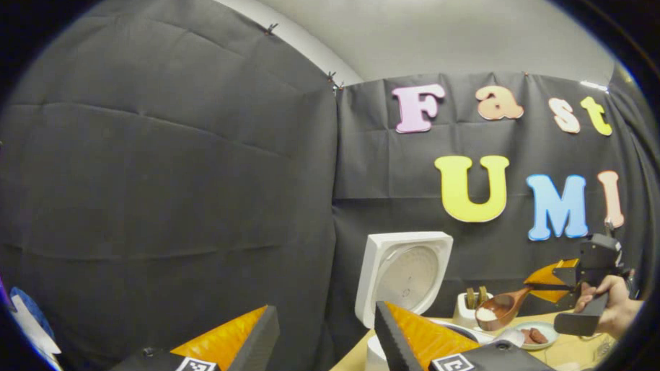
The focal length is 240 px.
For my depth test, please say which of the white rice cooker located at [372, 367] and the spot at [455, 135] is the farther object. the spot at [455, 135]
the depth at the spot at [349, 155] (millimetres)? 1232 millimetres
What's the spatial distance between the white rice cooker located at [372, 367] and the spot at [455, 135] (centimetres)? 110 centimetres
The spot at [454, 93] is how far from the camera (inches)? 41 inches
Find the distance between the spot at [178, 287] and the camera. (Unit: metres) 0.49 metres
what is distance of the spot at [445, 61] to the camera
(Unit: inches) 94 inches
